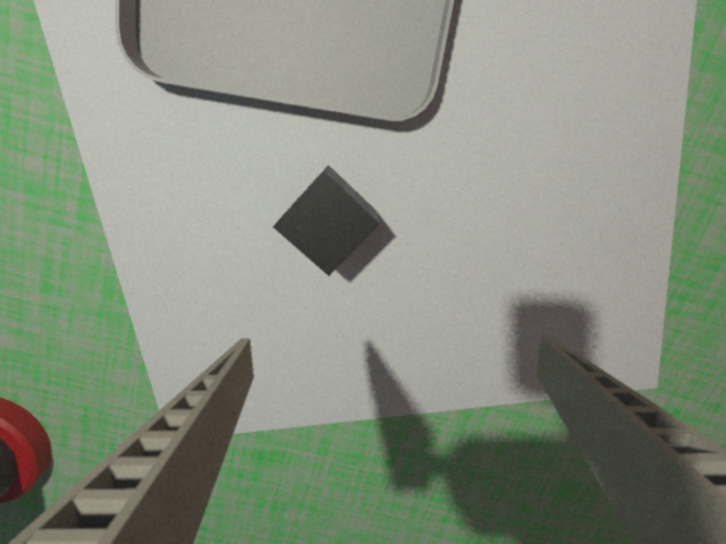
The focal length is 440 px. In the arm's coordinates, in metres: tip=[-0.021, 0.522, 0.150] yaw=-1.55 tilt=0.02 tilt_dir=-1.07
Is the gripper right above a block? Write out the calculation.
Block: pixel (328, 221)
Spot straight below the gripper: (375, 242)
Error right in the picture ≈ -0.029 m
Error up in the picture ≈ 0.025 m
Picture right, in the arm's axes = (cos(yaw), sin(yaw)) = (cos(-1.55), sin(-1.55)) = (0.021, -1.000)
Picture up, in the arm's axes = (-sin(yaw), cos(yaw)) = (1.000, 0.021)
Move = error right × picture right + error up × picture up = -0.029 × (0.021, -1.000) + 0.025 × (1.000, 0.021) = (0.024, 0.030) m
Goal = tip + move = (-0.021, 0.522) + (0.024, 0.030) = (0.003, 0.552) m
Distance to move = √(0.024² + 0.030²) = 0.038 m
Lined up (within 0.02 m)? 0.038 ≥ 0.02, so no
